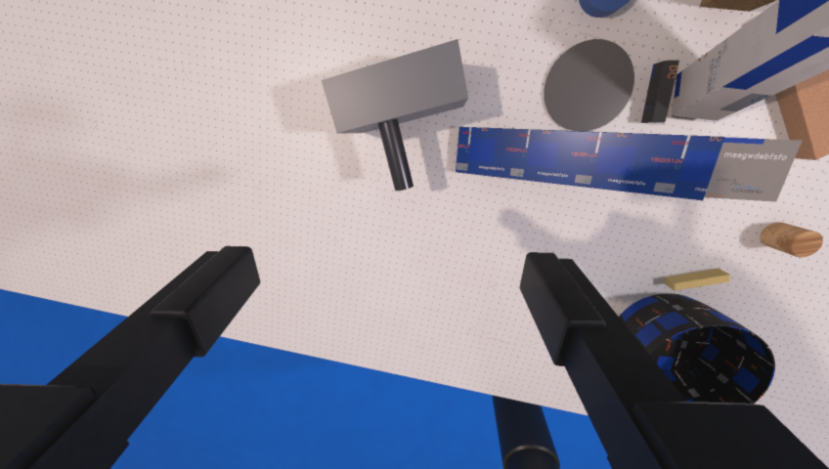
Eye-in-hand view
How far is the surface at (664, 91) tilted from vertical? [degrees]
89°
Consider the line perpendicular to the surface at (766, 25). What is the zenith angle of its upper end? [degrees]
90°
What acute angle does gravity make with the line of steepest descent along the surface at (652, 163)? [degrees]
65°
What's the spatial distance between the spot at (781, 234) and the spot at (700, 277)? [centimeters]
9 cm
